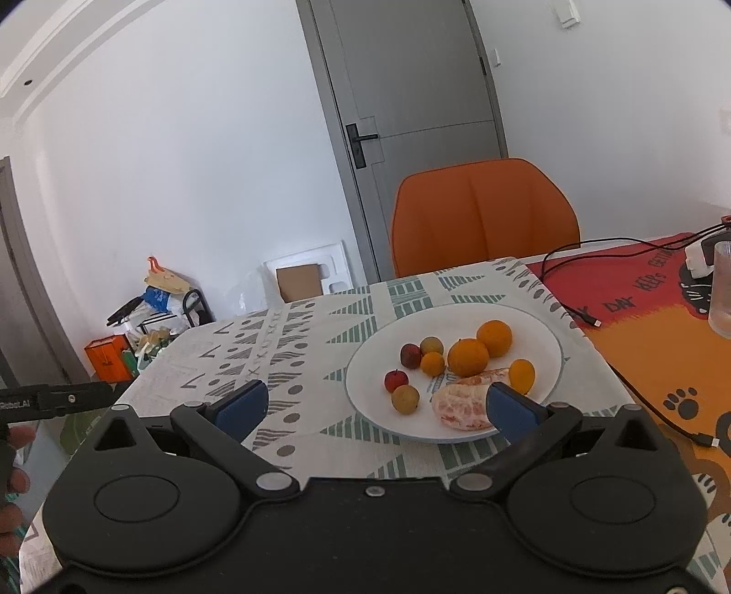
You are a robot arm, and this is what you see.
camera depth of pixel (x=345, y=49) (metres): 1.4
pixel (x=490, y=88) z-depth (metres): 1.4
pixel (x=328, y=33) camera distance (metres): 1.3
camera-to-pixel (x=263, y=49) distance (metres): 1.3
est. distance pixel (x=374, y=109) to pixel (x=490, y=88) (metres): 0.6
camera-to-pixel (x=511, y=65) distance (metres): 1.2
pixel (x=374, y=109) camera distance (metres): 1.5
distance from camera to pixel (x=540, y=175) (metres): 0.8
